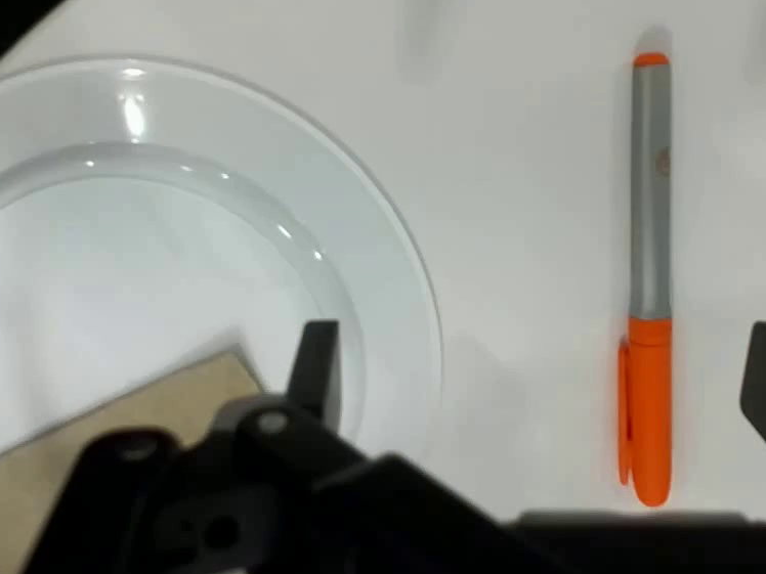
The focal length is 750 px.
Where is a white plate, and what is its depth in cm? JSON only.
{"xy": [122, 218], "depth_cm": 21.3}
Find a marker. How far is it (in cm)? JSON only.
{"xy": [645, 344], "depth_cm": 20.9}
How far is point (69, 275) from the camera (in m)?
0.218
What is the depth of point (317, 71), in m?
0.202
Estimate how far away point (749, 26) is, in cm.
19.6
